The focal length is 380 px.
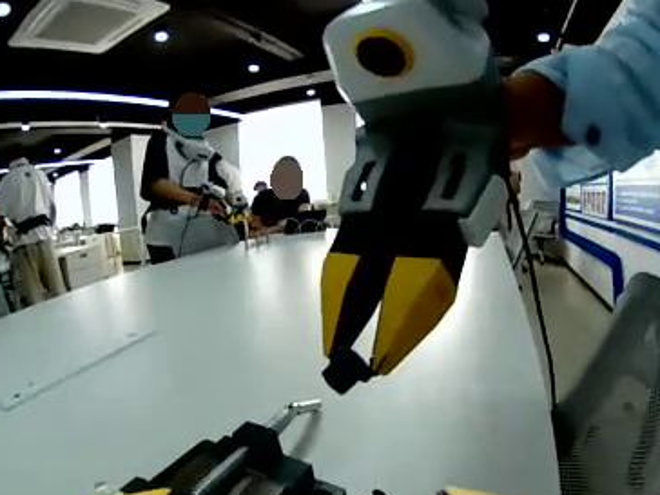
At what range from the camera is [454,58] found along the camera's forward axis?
147 millimetres

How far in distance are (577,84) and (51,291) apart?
338.2 cm

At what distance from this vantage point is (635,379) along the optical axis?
20.7cm

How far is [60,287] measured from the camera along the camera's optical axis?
8.480 feet

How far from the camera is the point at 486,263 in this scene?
0.99 metres

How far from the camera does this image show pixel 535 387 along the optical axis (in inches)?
13.59

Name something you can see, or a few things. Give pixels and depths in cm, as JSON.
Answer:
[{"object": "small dark rubber stopper", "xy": [345, 367], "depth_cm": 14.4}]

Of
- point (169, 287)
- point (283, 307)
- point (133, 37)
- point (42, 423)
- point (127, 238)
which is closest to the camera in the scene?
point (42, 423)

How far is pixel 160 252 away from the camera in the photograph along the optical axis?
1574 millimetres

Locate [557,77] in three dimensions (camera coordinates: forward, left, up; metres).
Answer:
(0.204, -0.148, 0.121)

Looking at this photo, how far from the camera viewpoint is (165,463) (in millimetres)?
255

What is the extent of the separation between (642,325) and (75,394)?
1.944ft

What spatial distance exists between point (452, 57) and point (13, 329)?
95.4 centimetres

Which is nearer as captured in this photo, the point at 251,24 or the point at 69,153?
the point at 251,24

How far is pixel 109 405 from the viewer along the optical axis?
34.6cm

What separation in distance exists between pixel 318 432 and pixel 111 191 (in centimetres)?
669.0

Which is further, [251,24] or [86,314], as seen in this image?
[251,24]

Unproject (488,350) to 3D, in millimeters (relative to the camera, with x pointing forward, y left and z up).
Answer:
(448, -206, -125)
